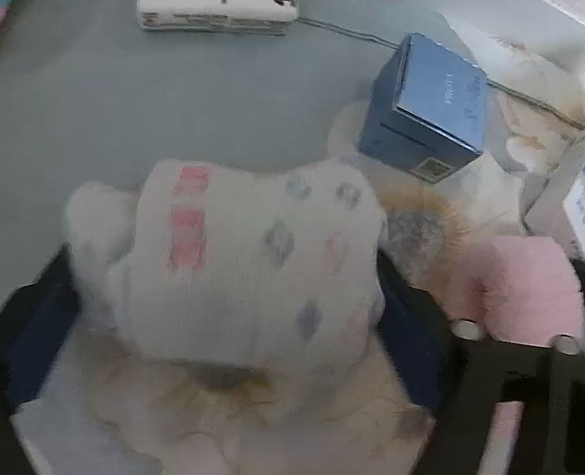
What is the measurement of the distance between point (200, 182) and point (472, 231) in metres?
0.11

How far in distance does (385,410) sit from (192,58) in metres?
0.14

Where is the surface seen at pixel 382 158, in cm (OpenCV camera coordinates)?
(3.3, -2.7, 13.8)

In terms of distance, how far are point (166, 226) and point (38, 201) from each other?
2.20 inches

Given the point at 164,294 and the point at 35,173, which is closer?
the point at 164,294

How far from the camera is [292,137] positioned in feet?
0.44

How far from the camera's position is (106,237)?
90 millimetres

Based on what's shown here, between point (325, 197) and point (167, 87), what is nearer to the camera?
point (325, 197)

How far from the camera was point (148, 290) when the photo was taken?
0.09m

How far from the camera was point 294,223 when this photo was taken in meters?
0.10

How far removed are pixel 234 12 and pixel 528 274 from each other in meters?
0.13

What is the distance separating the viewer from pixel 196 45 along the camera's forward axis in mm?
131

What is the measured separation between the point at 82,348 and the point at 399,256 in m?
0.11

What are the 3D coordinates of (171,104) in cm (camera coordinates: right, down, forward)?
(-4.2, -4.6, 12.5)

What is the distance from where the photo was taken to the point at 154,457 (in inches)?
4.07

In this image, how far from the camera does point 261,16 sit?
0.12 metres

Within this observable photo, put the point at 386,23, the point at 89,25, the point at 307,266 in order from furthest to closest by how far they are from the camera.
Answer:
the point at 386,23
the point at 89,25
the point at 307,266

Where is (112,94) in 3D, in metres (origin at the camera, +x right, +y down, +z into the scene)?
(-0.063, -0.049, 0.120)

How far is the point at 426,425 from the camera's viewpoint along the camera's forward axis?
12.7 centimetres

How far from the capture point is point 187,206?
9.1cm

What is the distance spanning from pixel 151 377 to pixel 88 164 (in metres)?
0.07

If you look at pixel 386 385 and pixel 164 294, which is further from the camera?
pixel 386 385

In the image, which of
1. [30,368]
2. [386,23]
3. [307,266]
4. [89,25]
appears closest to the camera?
[30,368]
